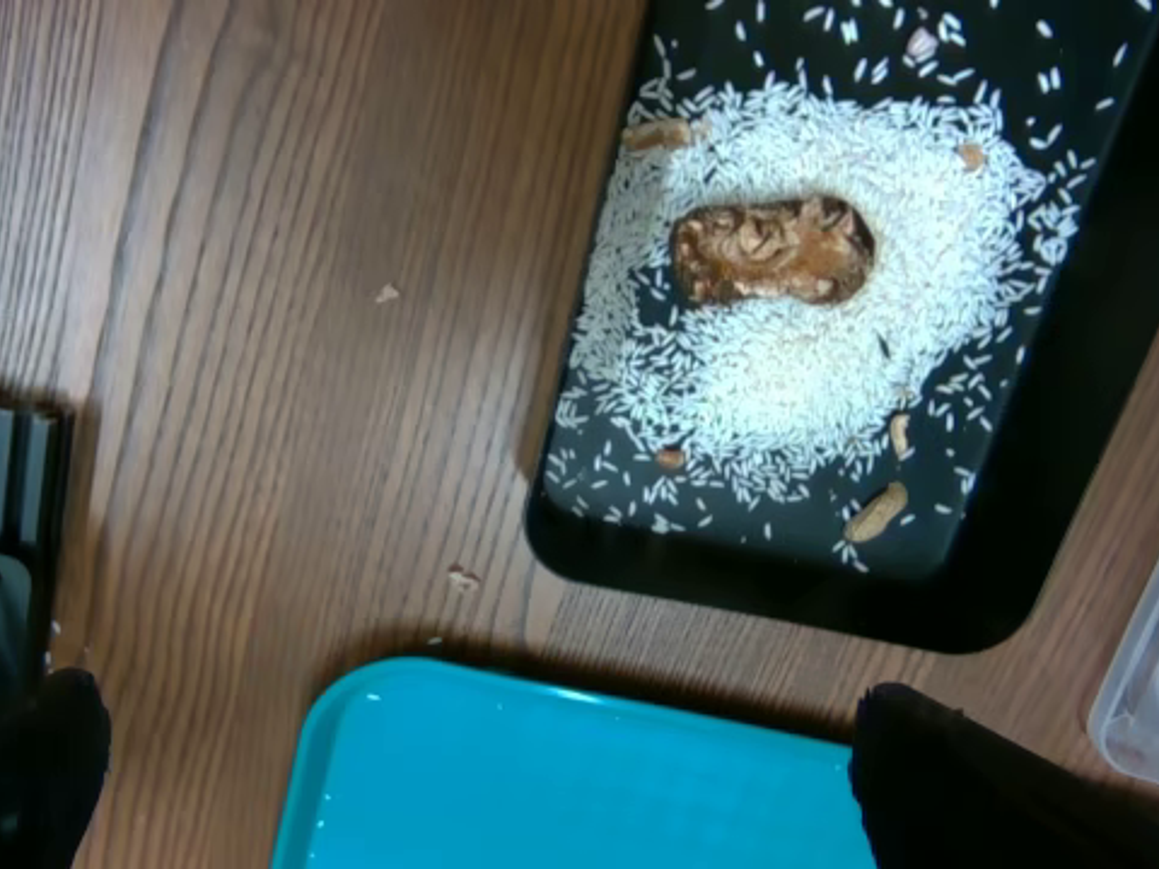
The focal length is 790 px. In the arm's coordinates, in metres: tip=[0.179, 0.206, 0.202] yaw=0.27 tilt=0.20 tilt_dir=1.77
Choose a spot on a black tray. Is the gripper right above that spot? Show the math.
Black tray: at (945, 595)
Going straight down, the gripper lands at: (474, 384)
Offset right in the image ≈ 0.187 m
Offset up in the image ≈ -0.080 m
Image right, in the arm's axes = (cos(yaw), sin(yaw)) = (cos(0.27), sin(0.27)) = (0.964, 0.267)
Image up, in the arm's axes = (-sin(yaw), cos(yaw)) = (-0.267, 0.964)
Move = offset right * image right + offset up * image up = 0.187 * (0.964, 0.267) + (-0.080) * (-0.267, 0.964) = (0.202, -0.027) m
New position = tip + move = (0.179, 0.206) + (0.202, -0.027) = (0.381, 0.179) m
Distance to move = sqrt(0.202^2 + (-0.027)^2) = 0.204 m
Lined up (within 0.02 m)? 0.204 >= 0.02, so no
